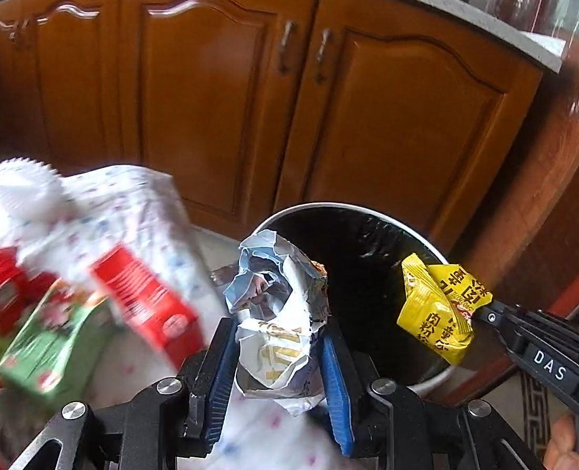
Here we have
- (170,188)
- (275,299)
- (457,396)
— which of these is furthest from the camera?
(457,396)

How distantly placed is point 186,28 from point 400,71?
434 mm

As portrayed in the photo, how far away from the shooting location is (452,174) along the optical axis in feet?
1.988

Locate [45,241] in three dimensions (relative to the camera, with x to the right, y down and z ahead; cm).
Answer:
(-22.0, 0.4, 23.4)

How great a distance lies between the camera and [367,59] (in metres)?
0.518

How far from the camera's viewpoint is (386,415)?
0.224ft

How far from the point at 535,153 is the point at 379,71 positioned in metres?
0.372

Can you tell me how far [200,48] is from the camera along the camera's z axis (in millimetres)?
574

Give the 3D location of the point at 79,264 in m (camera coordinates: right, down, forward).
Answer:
(-0.174, 0.023, 0.228)

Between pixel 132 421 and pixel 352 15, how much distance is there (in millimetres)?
614

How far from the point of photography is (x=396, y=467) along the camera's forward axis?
0.161ft

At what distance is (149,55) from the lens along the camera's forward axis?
60.1 centimetres

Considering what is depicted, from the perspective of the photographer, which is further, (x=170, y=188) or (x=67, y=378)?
(x=170, y=188)

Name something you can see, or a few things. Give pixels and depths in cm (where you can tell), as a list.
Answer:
- round bin (441, 374): 19.3 cm
- red box (148, 303): 17.1 cm
- yellow packet (438, 313): 19.4 cm
- green carton (48, 350): 14.4 cm
- crumpled silver-and-white wrapper (275, 313)

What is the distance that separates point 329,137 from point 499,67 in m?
0.377

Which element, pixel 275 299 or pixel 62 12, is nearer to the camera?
pixel 275 299

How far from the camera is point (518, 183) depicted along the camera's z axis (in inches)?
22.64

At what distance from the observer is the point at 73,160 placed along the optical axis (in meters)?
0.867
